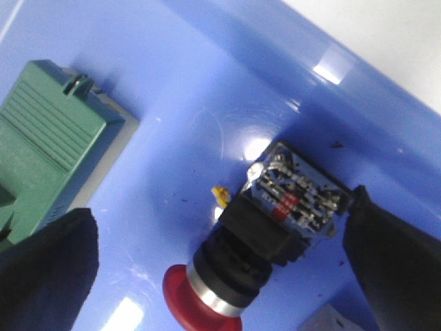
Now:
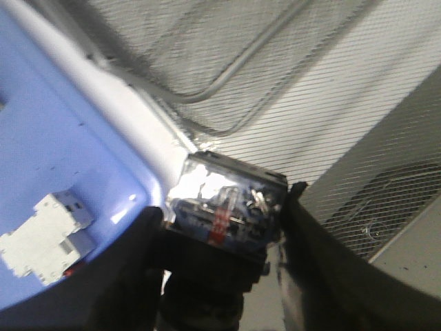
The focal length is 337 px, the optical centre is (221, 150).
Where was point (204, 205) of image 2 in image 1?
moved
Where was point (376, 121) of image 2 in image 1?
out of view
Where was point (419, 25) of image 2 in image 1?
out of view
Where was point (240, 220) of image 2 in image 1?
moved
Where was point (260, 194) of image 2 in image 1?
moved
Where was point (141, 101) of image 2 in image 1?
out of view
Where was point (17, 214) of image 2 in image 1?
out of view
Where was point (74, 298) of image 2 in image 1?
on the gripper
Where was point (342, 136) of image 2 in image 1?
out of view
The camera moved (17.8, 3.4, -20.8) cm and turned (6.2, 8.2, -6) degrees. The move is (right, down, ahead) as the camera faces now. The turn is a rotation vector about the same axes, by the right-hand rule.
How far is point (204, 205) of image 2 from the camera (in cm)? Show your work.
In image 1: it moved, so can't triangulate
Depth by eye ~ 10.8 cm
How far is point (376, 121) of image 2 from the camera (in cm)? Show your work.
In image 1: out of view, so can't triangulate
Depth by eye ~ 33.6 cm
